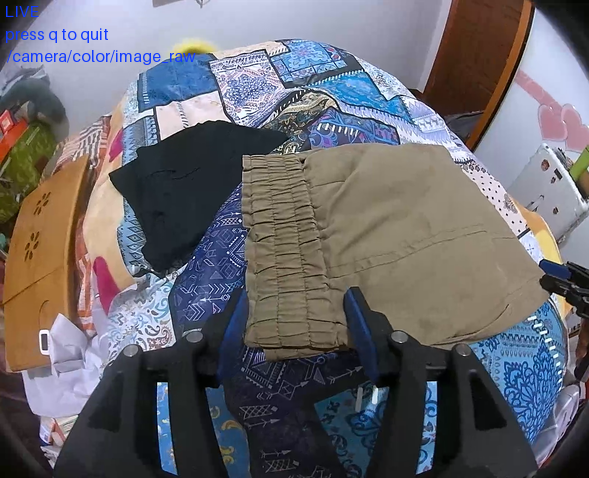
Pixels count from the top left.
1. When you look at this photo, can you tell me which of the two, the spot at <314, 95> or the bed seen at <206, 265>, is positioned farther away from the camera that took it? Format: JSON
{"estimate": "spot at <314, 95>"}
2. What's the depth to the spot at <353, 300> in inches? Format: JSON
{"estimate_in": 3.9}
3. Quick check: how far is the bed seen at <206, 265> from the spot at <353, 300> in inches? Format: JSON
{"estimate_in": 5.4}
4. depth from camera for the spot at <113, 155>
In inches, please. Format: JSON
{"estimate_in": 13.0}
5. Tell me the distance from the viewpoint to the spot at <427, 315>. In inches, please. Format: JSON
{"estimate_in": 4.2}
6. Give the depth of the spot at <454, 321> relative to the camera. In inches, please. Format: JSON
{"estimate_in": 4.0}
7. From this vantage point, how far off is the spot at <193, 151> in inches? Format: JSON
{"estimate_in": 13.6}
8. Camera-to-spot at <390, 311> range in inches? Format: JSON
{"estimate_in": 4.4}
